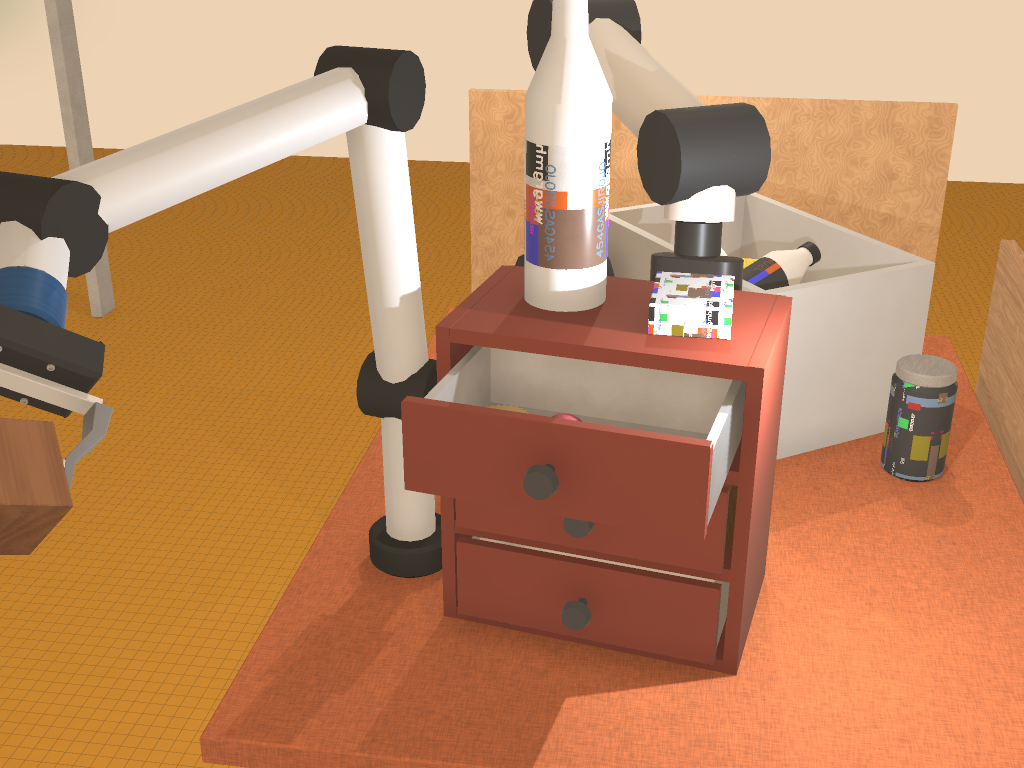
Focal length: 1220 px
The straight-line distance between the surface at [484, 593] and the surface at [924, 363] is 611 mm.
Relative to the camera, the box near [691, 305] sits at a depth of 1036 mm.
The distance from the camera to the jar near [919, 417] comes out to 1401 mm.
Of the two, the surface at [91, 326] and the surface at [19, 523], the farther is the surface at [91, 326].
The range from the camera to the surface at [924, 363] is 1415 mm.
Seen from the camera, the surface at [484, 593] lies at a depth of 1152 mm.
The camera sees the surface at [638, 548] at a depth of 1076 mm.
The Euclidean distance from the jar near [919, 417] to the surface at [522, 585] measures 551 mm.
